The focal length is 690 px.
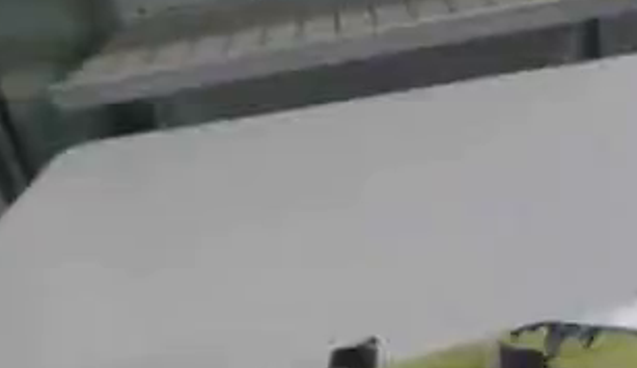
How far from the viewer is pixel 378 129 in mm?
511

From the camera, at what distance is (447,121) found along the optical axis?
19.77 inches

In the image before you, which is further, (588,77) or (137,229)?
(588,77)

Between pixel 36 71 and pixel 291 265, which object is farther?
pixel 36 71

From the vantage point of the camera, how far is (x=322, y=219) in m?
0.408

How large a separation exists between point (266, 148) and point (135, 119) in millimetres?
911

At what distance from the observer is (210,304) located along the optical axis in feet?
1.156

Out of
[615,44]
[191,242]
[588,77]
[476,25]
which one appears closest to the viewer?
[191,242]

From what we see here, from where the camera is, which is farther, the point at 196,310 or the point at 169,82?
the point at 169,82

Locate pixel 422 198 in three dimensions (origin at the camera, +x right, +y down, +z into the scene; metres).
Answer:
(0.063, 0.009, 0.408)

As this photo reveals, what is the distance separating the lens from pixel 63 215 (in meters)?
0.488

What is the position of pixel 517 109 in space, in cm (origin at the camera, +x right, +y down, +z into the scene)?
(14.9, -5.6, 49.8)

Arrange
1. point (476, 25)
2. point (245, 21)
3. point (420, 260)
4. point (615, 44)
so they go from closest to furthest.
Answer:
point (420, 260), point (476, 25), point (245, 21), point (615, 44)

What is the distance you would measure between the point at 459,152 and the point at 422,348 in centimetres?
19.3

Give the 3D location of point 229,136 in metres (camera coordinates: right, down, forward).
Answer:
(-0.069, -0.038, 0.560)

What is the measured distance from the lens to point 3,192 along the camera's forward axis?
0.990 metres

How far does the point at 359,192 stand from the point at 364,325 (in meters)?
0.131

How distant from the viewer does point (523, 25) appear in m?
0.964

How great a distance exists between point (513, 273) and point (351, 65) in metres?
1.055

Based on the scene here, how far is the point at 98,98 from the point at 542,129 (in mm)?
751

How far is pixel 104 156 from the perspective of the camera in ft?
1.874

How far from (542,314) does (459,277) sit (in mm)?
50

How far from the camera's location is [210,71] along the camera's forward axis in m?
1.004
